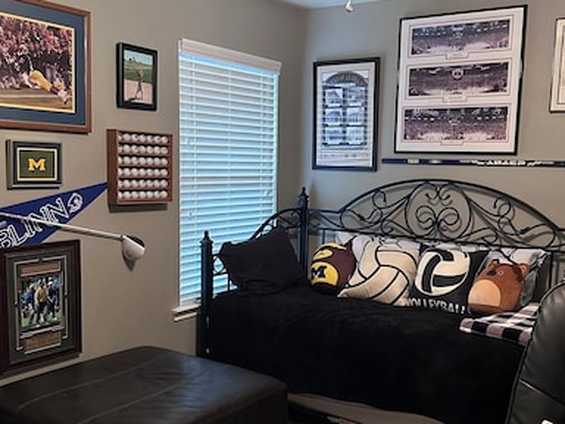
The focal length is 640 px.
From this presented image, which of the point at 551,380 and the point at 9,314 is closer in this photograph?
the point at 551,380

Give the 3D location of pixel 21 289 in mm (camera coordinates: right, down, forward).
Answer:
(-1124, 335, 2814)

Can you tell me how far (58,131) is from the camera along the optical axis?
294cm

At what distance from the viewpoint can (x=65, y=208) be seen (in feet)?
9.81

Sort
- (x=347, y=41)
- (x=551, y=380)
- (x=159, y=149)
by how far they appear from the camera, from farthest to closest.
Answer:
(x=347, y=41) > (x=159, y=149) > (x=551, y=380)

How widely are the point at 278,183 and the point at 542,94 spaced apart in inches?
67.8

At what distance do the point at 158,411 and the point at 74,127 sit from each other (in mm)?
1361

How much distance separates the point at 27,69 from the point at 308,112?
2065 mm

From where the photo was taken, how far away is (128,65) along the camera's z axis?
3.21 m

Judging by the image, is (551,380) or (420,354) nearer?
(551,380)

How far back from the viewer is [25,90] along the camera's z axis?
2.81 m

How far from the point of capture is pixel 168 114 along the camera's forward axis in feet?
11.4

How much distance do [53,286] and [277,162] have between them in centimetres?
182

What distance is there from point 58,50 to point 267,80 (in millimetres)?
1561

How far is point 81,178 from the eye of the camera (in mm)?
3051

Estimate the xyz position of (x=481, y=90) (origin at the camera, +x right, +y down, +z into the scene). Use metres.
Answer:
(1.14, -0.69, 3.68)

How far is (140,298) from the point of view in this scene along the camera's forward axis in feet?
11.1

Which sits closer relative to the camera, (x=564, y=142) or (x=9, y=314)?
(x=9, y=314)

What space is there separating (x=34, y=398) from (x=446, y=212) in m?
2.48

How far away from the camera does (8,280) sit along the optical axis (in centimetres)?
277

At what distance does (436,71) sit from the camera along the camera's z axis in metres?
3.84

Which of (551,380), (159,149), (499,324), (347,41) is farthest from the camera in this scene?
(347,41)

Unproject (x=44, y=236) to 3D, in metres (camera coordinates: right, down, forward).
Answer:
(-1.05, 0.11, 2.91)
